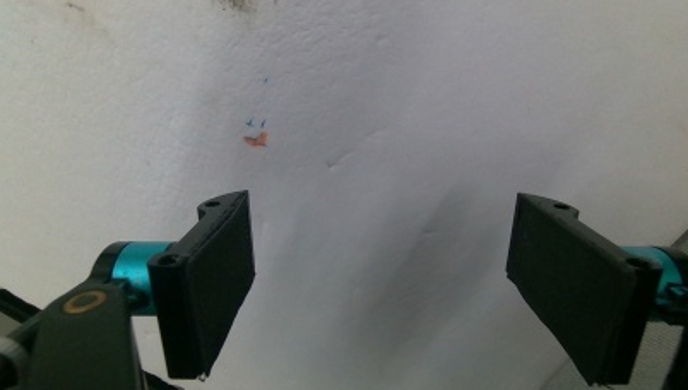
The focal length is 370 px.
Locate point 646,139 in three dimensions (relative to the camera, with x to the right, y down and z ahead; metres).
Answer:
(0.098, -0.018, 0.120)

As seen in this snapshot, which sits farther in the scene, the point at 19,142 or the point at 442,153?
the point at 19,142

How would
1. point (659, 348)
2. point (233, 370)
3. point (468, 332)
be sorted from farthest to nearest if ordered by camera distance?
point (233, 370)
point (468, 332)
point (659, 348)

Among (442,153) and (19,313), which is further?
(19,313)

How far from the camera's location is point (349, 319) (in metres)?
0.156

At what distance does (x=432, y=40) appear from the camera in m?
0.123

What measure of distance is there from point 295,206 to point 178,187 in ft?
0.165

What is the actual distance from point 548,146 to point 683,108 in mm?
40

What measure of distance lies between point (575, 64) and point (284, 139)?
10.1 centimetres

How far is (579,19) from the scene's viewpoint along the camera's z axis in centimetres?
11.4

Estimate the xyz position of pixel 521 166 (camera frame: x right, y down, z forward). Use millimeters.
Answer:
(61, -10, 128)

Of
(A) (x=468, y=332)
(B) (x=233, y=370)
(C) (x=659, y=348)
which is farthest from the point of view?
(B) (x=233, y=370)

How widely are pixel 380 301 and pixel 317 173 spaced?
0.059 meters

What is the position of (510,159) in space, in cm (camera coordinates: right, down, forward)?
(5.8, -1.2, 12.8)

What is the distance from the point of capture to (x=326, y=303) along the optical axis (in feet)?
0.512

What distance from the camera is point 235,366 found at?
0.174 meters

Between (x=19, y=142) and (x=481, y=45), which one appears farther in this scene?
(x=19, y=142)

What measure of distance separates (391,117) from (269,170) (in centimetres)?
5.1

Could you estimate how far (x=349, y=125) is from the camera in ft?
0.442

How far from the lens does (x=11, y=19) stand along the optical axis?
145 millimetres

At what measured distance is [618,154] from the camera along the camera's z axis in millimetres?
122

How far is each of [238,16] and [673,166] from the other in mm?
155

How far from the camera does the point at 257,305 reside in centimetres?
16.2
